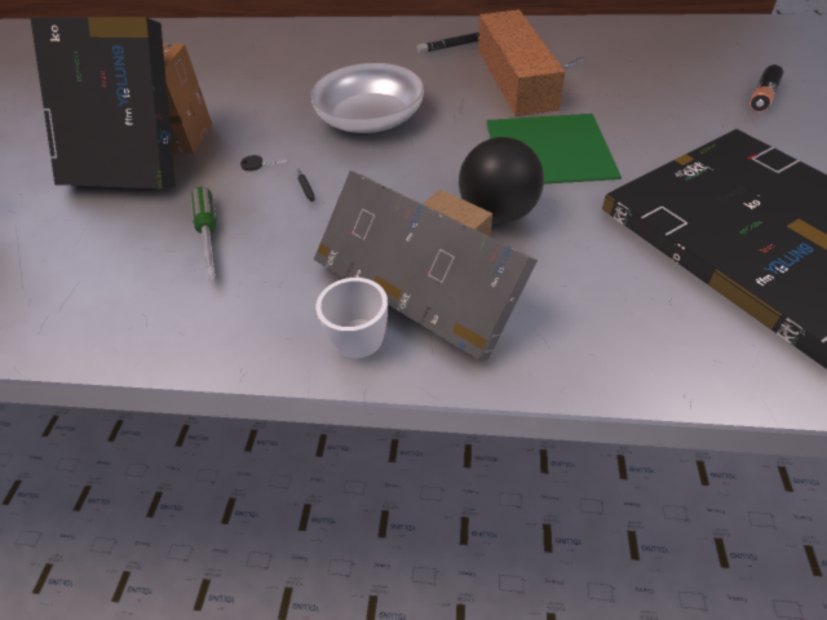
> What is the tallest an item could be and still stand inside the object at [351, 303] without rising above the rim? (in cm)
3 cm
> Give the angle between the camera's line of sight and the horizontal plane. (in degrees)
49 deg
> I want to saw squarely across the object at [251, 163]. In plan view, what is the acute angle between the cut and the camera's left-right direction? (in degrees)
79 deg
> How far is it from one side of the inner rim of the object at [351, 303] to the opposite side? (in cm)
4 cm
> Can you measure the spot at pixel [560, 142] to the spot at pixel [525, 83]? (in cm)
7 cm
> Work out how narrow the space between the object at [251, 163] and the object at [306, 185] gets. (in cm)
2 cm
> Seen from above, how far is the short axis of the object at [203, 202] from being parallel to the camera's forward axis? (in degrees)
72 deg
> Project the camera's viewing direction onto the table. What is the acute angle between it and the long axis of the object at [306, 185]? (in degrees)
19 deg
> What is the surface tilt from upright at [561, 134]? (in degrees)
90 deg
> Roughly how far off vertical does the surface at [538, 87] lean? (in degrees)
0 deg
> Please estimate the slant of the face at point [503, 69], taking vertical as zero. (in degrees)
0 deg
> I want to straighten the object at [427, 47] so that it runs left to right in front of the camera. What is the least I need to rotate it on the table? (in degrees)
19 deg
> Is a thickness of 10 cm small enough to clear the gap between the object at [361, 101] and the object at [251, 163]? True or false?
false
